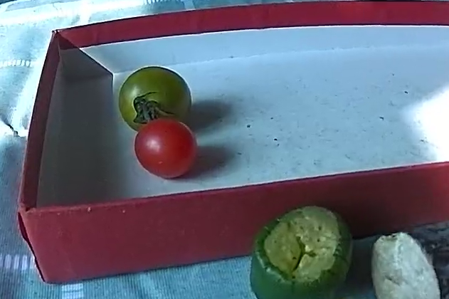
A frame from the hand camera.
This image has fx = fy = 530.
In a pixel editor, which arrow, right or left, would you hold to drag a marker placed on the green fruit at [300, 256] over to the red cherry tomato at [166, 144]? left
Would a leftward swipe starting at the red cherry tomato at [166, 144], as seen by the camera, head toward the green fruit at [300, 256]? no
